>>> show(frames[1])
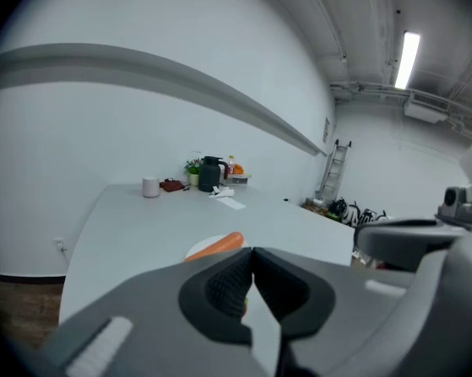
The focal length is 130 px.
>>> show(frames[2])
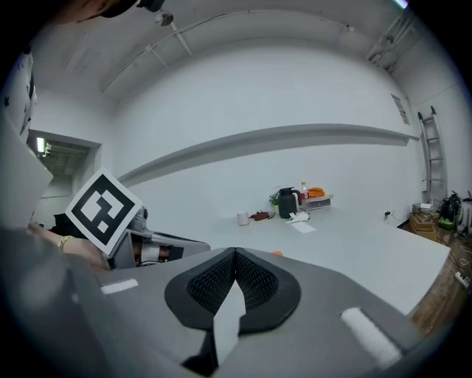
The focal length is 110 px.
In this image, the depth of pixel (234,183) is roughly 1.026 m.
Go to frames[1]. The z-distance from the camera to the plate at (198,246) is 0.307 m.
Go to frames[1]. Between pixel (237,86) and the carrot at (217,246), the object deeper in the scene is pixel (237,86).
